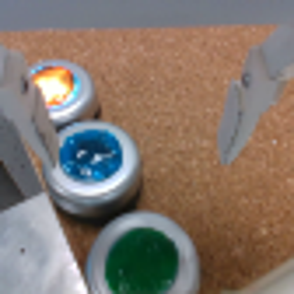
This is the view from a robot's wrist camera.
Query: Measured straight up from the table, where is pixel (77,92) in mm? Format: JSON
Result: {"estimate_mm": 40}
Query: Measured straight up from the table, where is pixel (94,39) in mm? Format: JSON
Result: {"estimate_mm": 0}
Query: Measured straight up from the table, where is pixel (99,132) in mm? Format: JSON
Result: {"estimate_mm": 45}
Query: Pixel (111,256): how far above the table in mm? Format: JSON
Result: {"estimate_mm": 40}
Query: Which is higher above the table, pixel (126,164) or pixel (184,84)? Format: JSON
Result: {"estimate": "pixel (126,164)"}
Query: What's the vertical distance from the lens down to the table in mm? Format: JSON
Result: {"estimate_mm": 252}
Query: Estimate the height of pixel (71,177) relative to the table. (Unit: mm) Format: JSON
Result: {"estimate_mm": 40}
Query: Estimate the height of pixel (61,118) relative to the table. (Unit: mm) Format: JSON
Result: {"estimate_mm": 35}
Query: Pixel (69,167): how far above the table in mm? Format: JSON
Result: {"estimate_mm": 43}
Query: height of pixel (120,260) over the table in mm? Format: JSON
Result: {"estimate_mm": 41}
